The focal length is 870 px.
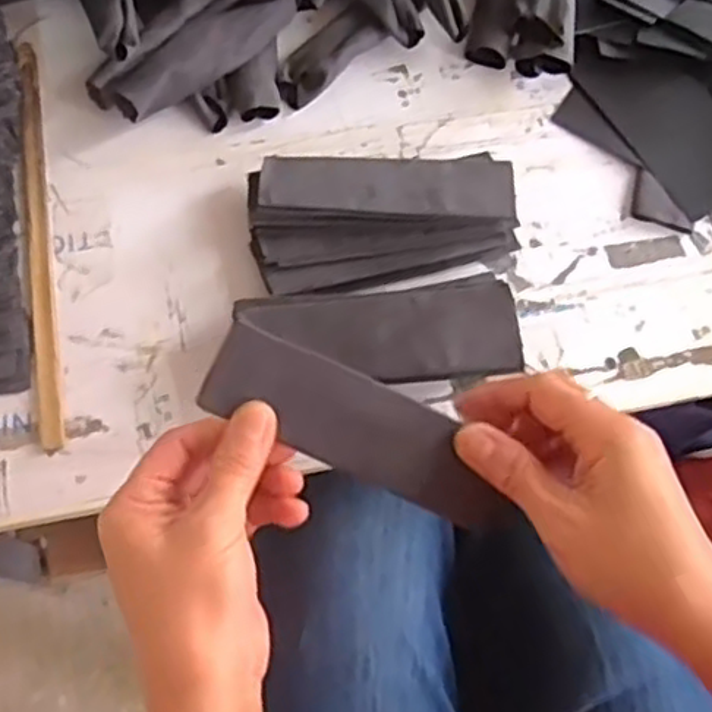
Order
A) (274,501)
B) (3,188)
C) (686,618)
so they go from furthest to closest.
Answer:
(3,188) → (274,501) → (686,618)

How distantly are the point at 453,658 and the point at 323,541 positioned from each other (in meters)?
0.12

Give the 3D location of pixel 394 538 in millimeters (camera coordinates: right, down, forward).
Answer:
(23, 112, 562)

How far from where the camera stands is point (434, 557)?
1.901ft

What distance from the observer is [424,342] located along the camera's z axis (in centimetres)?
48.7

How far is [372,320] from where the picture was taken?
1.588 ft

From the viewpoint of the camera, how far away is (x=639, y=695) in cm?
52.9

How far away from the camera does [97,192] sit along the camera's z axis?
532 mm

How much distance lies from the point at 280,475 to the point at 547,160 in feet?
0.96

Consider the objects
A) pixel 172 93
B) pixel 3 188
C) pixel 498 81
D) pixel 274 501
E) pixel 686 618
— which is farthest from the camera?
pixel 498 81

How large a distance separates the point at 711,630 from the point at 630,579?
33mm

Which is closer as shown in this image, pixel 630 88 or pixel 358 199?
pixel 358 199

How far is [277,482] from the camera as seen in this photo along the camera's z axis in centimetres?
41.2

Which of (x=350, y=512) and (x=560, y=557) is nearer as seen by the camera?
(x=560, y=557)

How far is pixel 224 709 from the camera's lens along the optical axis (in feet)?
1.16

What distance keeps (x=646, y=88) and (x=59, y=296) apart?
403 millimetres

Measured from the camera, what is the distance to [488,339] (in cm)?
48.3

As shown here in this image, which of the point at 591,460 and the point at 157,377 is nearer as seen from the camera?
the point at 591,460

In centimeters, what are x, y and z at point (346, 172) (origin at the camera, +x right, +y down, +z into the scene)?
(-0.6, -11.0, 51.4)

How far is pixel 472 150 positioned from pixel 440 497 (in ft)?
0.85

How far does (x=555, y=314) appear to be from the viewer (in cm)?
54.4

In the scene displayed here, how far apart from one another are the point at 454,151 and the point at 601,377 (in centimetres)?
17.3

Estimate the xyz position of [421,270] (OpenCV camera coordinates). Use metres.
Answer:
(0.040, -0.053, 0.538)
